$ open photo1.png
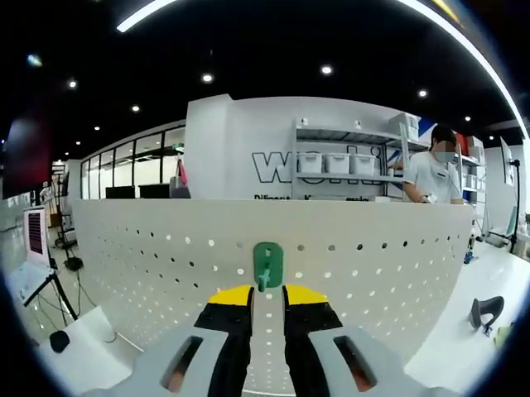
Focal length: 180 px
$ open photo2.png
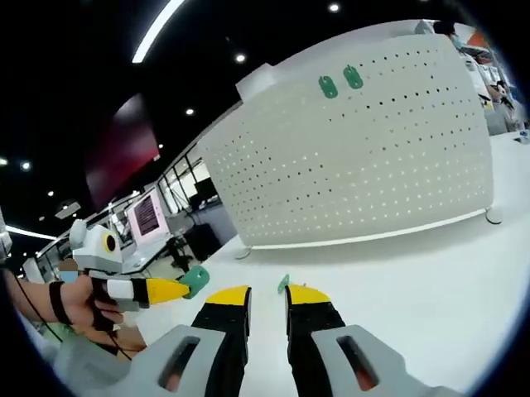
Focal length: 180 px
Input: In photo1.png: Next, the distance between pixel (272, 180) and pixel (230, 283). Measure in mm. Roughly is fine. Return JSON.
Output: {"result_mm": 2453}
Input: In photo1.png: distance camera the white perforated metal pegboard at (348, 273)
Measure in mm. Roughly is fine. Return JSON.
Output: {"result_mm": 136}
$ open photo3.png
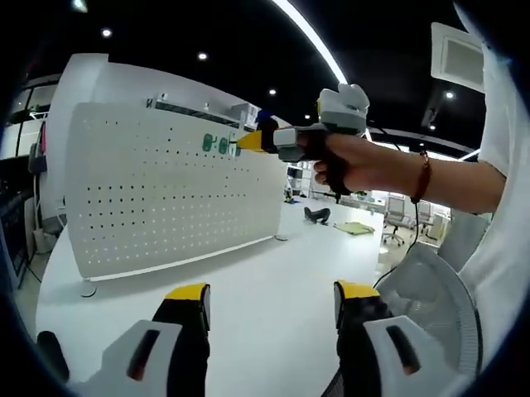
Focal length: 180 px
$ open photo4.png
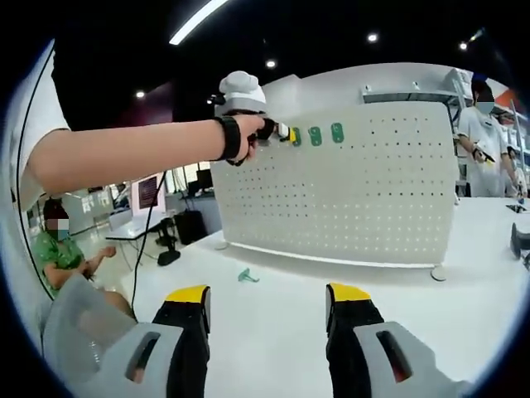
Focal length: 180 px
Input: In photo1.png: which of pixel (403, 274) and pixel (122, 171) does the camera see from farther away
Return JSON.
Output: {"result": "pixel (122, 171)"}
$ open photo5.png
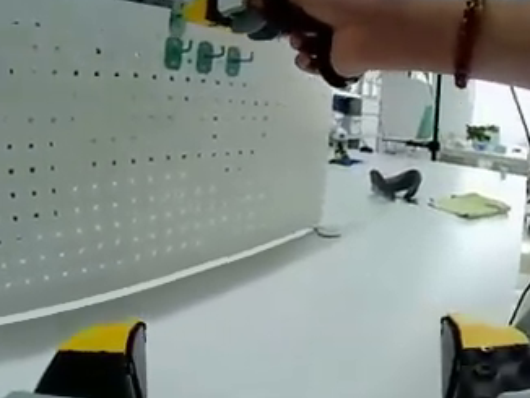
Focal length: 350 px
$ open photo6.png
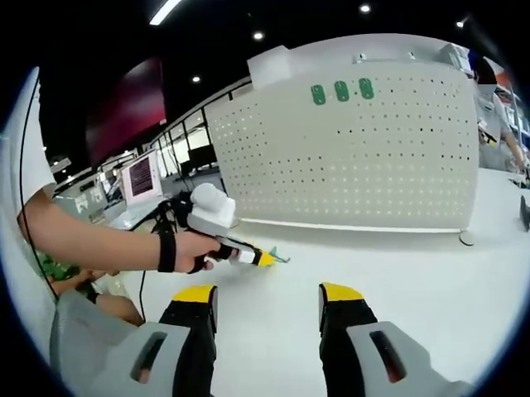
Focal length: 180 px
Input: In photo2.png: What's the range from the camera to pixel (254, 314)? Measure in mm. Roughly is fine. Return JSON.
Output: {"result_mm": 268}
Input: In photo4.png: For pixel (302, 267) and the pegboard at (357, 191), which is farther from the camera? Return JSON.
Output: {"result": "pixel (302, 267)"}
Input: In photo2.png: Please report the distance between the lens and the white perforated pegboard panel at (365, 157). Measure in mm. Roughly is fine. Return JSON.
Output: {"result_mm": 273}
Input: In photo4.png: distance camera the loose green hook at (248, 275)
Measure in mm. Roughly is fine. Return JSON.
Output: {"result_mm": 421}
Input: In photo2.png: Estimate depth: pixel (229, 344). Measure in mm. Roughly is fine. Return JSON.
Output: {"result_mm": 48}
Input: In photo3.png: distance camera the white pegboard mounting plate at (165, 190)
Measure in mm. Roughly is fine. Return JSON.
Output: {"result_mm": 345}
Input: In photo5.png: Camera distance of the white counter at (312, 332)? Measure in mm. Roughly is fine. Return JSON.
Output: {"result_mm": 384}
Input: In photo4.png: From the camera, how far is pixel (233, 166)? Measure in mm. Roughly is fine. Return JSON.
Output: {"result_mm": 533}
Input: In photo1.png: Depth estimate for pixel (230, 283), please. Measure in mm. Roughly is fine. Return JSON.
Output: {"result_mm": 152}
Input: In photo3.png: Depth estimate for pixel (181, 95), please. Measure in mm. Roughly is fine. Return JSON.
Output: {"result_mm": 2245}
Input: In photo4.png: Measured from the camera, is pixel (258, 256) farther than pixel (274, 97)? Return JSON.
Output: {"result": false}
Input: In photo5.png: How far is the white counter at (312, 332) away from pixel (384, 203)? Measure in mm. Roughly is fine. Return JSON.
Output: {"result_mm": 661}
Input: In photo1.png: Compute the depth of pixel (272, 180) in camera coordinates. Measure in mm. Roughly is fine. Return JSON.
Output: {"result_mm": 2563}
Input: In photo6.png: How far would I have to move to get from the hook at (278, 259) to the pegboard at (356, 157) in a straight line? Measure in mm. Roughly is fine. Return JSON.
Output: {"result_mm": 269}
